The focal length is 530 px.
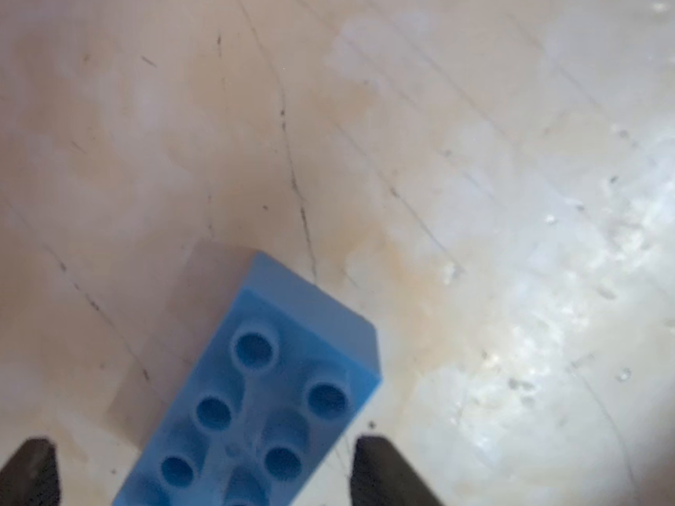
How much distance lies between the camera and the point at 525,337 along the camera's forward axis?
0.128 metres

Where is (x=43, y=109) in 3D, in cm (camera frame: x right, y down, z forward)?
(-6.9, -3.1, 11.1)

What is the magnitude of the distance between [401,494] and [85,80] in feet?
0.320

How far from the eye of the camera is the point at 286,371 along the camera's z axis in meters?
0.111

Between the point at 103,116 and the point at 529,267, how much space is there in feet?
0.316

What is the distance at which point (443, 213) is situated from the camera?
0.120m

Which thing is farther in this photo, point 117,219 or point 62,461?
point 62,461

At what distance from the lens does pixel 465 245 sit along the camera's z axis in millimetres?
122

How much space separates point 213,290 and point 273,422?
0.030 metres

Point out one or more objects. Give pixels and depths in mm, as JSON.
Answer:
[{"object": "blue brick", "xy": [246, 419], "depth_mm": 115}]

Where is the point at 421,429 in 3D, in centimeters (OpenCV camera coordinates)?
(1.7, 3.6, 13.6)

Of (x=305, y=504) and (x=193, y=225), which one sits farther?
(x=305, y=504)

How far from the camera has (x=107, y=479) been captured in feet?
0.471

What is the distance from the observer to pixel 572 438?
135 millimetres

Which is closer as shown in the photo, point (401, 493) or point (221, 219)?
point (401, 493)

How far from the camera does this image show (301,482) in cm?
11.9

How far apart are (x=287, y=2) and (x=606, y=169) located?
6.8 cm

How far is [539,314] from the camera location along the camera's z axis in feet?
0.415
